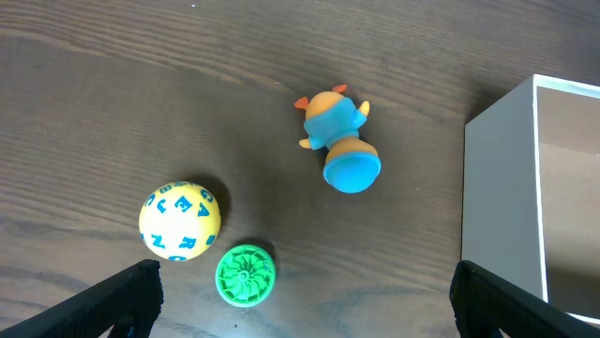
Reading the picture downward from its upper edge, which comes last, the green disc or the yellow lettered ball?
the green disc
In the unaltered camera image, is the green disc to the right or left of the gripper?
left
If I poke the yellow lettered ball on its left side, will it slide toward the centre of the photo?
yes
